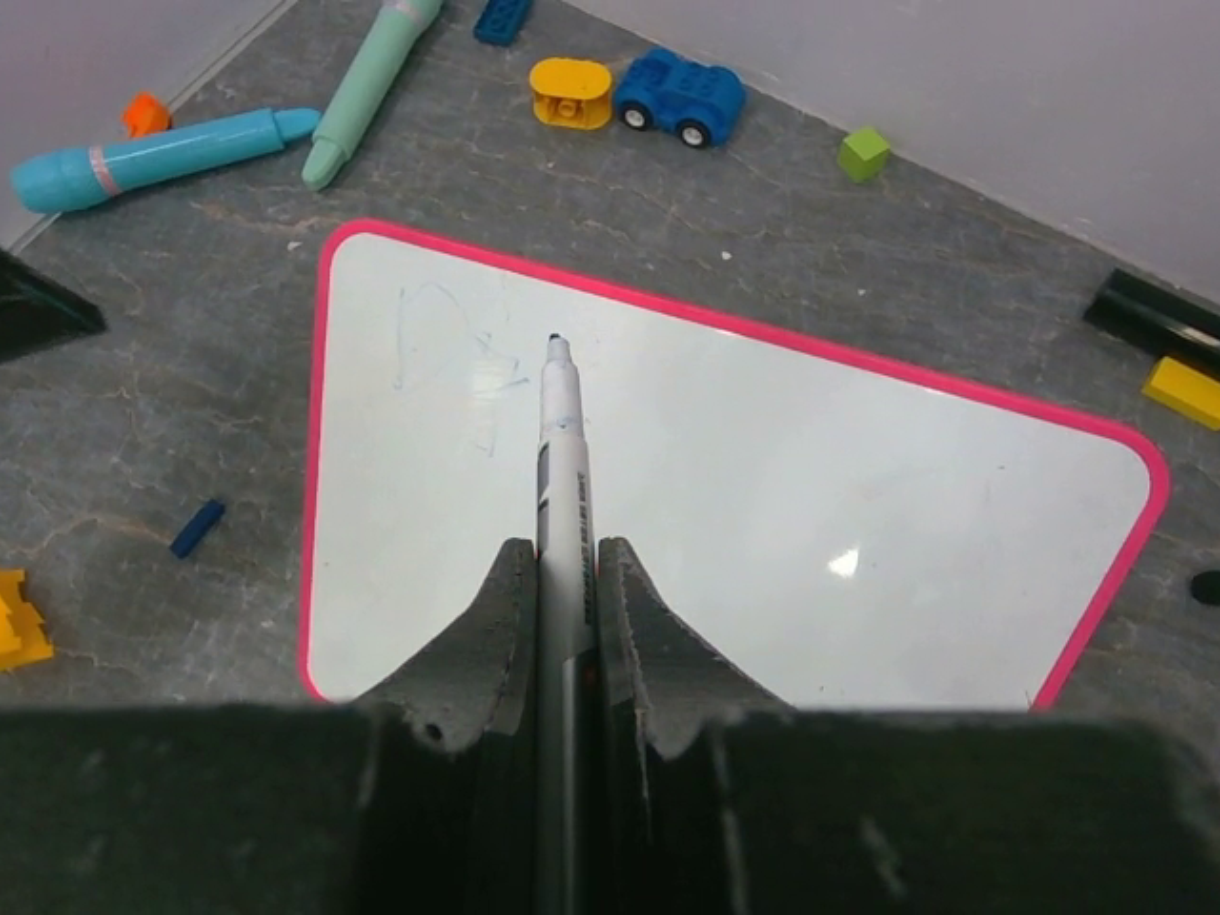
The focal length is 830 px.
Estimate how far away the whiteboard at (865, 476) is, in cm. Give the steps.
True span ≈ 36.2 cm
Opposite edges: (311, 458), (1166, 486)
Apparent span = √((1166 − 311)² + (486 − 458)²) = 855 px
Distance = focal length × true span ÷ apparent span = 830 × 36.2 ÷ 855 = 35.1 cm
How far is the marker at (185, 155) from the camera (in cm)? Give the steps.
True span ≈ 22.5 cm
Opposite edges: (15, 190), (312, 130)
Apparent span = √((312 − 15)² + (190 − 130)²) = 303 px
Distance = focal length × true span ÷ apparent span = 830 × 22.5 ÷ 303 = 61.6 cm
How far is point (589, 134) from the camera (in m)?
0.65
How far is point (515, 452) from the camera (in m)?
0.37
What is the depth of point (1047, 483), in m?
0.30
